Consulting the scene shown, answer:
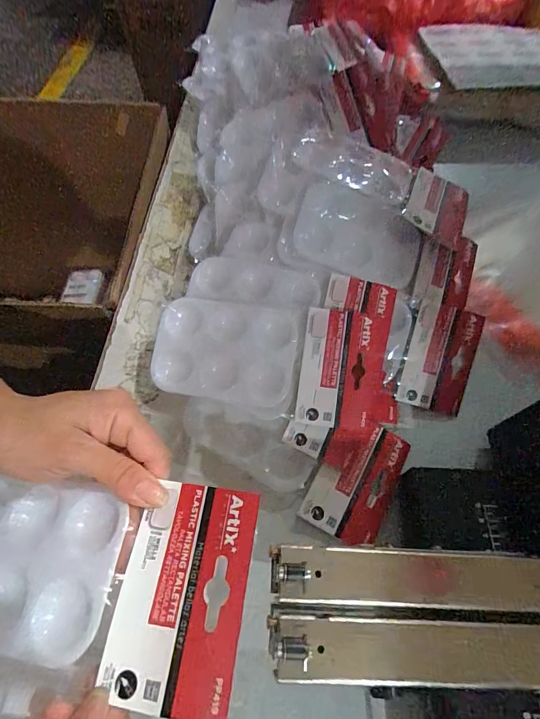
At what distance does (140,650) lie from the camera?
0.17 m

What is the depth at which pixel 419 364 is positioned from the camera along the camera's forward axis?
34.4 centimetres

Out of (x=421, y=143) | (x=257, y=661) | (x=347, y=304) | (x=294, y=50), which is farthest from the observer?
(x=421, y=143)

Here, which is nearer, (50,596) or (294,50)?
(50,596)

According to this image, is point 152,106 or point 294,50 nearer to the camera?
point 294,50

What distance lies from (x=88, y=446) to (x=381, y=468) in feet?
0.75

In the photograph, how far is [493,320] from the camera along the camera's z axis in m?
0.39

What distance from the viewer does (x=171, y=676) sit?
171mm

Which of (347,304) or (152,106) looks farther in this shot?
(152,106)

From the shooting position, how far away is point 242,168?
1.309 ft

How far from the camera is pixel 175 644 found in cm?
17.6

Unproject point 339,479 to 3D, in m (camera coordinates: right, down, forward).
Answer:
(0.058, 0.101, 0.306)

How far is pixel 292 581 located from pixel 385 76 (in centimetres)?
61.1

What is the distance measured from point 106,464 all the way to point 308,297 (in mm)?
210

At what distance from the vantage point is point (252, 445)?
1.035 ft

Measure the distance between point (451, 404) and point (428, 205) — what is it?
201mm

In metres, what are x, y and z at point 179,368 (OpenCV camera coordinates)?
(-0.078, 0.008, 0.315)

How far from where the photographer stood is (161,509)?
0.21 metres

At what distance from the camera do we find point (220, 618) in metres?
0.18

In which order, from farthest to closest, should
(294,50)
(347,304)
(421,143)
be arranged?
(421,143) → (294,50) → (347,304)

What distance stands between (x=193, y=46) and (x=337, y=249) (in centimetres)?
46.0

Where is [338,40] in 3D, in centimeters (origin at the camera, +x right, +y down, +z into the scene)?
(7.8, -36.2, 41.4)

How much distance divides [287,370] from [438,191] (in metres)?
0.26
